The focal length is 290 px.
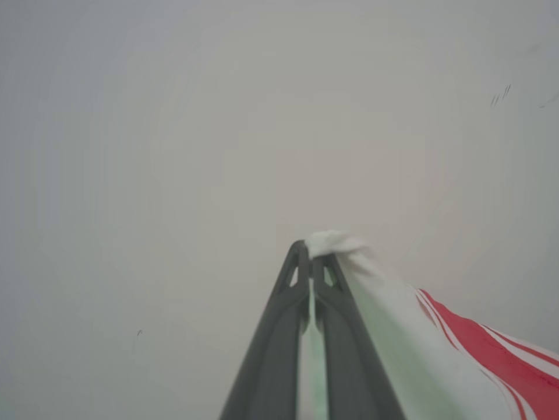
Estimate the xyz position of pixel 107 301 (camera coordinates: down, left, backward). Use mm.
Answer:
(120, 224, -396)

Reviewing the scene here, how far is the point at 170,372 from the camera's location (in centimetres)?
40.5

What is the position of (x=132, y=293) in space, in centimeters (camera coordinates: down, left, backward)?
(10.9, 19.3, -39.8)

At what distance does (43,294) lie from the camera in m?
0.40

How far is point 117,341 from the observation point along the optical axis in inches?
15.62

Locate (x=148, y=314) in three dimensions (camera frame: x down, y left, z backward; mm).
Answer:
(138, 172, -398)

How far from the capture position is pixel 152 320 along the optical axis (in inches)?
15.69

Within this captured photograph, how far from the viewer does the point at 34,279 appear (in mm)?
398

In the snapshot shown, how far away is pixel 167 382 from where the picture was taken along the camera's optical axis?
407mm

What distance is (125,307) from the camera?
1.303ft

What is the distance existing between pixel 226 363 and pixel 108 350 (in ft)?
0.51

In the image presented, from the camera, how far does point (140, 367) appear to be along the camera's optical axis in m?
0.40

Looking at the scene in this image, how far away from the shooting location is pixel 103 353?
398 millimetres
